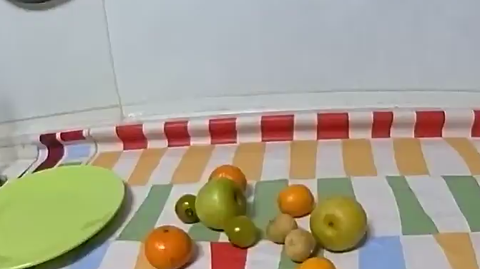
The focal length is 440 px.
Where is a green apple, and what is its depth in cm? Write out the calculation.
Position in the image: (339, 220)
Endpoints: (310, 223), (366, 223)
Apparent size = 366 − 310 = 56 px
Real size ≈ 4.9 cm
Depth = focal length × real size / apparent size = 440 × 4.9 / 56 = 38.5 cm
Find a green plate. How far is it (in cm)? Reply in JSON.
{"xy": [36, 217], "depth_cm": 45.3}
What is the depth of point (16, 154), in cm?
62.0
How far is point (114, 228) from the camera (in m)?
0.43
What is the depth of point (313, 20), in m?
0.54
